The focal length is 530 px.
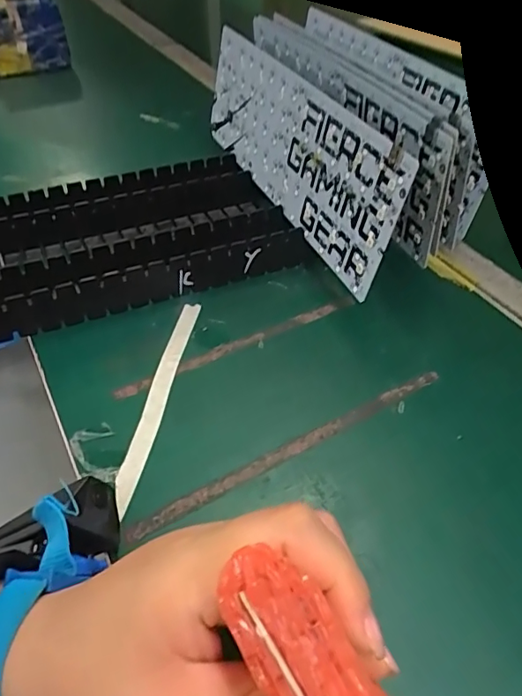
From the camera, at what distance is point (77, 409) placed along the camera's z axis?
30.5 centimetres

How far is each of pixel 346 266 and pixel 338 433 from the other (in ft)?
0.37

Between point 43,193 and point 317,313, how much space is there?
0.777 ft

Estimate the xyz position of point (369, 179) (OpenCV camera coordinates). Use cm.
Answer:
(6.5, -10.1, 31.5)

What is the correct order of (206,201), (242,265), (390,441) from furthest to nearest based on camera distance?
1. (206,201)
2. (242,265)
3. (390,441)

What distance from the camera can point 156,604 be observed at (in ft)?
0.51

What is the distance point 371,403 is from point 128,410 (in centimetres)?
14.3

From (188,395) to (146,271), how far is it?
9.5 centimetres

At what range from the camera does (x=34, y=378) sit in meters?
1.27

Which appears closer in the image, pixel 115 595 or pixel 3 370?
pixel 115 595

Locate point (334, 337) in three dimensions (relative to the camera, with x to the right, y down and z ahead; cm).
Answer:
(4.9, -0.7, 35.5)

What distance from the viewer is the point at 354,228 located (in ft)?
1.10

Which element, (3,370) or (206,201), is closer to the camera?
(206,201)

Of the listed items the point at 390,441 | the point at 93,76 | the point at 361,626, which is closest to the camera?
the point at 361,626

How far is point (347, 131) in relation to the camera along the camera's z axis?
328mm

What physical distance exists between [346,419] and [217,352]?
0.306 ft

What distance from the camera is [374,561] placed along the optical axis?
249 mm

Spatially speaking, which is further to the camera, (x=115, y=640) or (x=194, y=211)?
(x=194, y=211)

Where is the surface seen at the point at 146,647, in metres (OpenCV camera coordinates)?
(-0.033, 0.087, 0.153)

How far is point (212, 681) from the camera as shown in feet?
0.51

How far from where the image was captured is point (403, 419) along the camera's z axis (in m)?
0.31

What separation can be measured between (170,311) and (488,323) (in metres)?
0.22

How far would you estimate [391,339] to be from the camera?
0.35m
